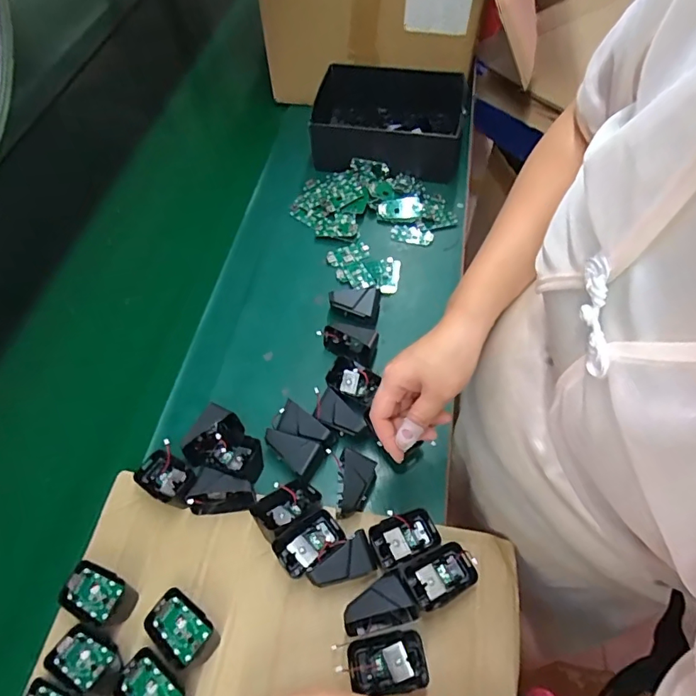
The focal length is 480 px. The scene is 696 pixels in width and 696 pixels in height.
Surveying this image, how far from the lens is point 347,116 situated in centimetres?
89.1

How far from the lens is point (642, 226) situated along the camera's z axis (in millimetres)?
225

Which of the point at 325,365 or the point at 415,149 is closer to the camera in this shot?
the point at 325,365

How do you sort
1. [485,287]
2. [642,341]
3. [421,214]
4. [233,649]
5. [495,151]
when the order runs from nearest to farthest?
1. [642,341]
2. [485,287]
3. [233,649]
4. [421,214]
5. [495,151]

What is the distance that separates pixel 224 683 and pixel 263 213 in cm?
64.1

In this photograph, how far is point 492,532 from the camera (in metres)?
0.499

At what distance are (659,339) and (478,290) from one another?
0.172m

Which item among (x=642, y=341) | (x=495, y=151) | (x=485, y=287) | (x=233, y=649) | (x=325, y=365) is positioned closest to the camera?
(x=642, y=341)

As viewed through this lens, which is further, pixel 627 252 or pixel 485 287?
pixel 485 287

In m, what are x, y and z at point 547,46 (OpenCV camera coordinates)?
(0.425, -0.643, 1.030)

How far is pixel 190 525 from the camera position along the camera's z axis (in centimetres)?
52.3

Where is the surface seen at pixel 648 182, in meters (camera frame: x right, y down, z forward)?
(0.135, -0.074, 0.217)

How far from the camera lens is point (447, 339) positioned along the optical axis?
1.260 feet

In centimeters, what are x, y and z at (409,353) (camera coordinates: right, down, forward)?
(5.1, 0.5, 39.7)

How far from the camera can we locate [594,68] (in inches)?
13.43

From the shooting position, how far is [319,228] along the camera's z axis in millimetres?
753

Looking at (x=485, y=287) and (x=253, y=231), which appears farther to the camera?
(x=253, y=231)

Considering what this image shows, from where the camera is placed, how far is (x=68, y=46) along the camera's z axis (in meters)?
1.225

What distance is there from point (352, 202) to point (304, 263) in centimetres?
13.5

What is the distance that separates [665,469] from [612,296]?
0.298 feet

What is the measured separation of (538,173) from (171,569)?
512 millimetres

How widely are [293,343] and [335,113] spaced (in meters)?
0.488

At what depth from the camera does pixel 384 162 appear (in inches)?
31.17
